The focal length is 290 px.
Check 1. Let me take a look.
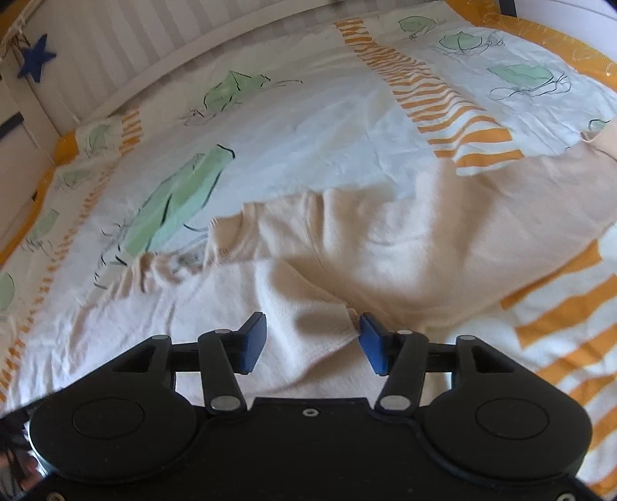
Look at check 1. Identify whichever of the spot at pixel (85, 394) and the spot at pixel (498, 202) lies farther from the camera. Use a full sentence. From the camera's viewpoint, the farther of the spot at pixel (85, 394) and the spot at pixel (498, 202) is the spot at pixel (498, 202).
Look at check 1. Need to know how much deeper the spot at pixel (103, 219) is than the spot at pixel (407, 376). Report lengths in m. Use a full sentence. The camera's distance to the spot at pixel (103, 219) is greater than its distance to the spot at pixel (407, 376) by 0.469 metres.
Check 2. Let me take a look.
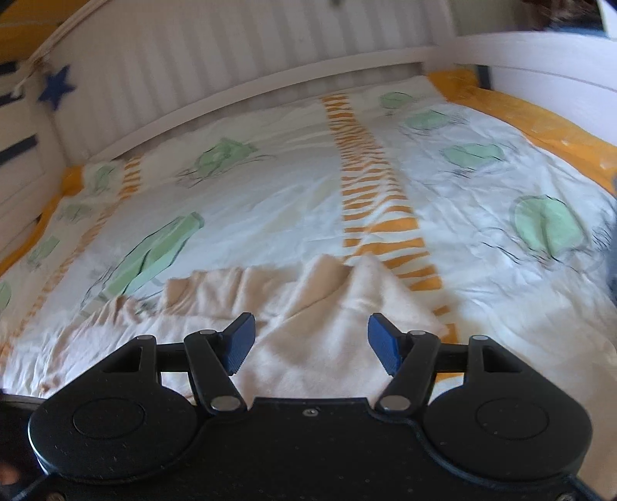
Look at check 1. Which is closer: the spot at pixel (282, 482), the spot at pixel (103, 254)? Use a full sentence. Of the spot at pixel (282, 482) and the spot at pixel (103, 254), the camera is closer to the spot at pixel (282, 482).
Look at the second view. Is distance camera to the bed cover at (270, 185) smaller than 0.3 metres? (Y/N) N
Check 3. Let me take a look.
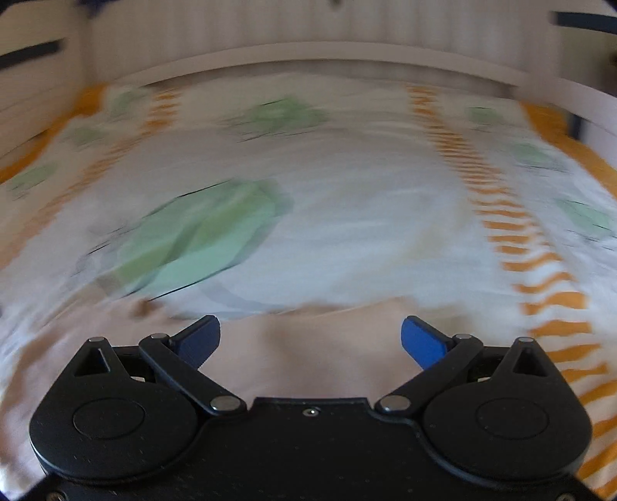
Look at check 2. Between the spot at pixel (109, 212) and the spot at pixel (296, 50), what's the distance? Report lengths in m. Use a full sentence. Measured point to point, the spot at pixel (109, 212) and the spot at pixel (296, 50) are 0.970 metres apart.
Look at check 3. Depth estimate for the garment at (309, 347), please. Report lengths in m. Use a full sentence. The garment at (309, 347) has a depth from the camera of 0.202 metres.
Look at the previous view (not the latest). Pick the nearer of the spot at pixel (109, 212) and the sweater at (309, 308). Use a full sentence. Of the spot at pixel (109, 212) and the sweater at (309, 308), the lower depth value goes to the sweater at (309, 308).
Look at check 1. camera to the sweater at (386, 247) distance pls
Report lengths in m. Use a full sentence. The sweater at (386, 247) appears at a camera distance of 0.212 metres.
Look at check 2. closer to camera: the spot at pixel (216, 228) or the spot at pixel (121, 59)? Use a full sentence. For the spot at pixel (216, 228) versus the spot at pixel (121, 59), closer to the camera is the spot at pixel (216, 228).
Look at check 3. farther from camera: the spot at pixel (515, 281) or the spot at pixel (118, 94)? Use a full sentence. Of the spot at pixel (515, 281) and the spot at pixel (118, 94), the camera is farther from the spot at pixel (118, 94).
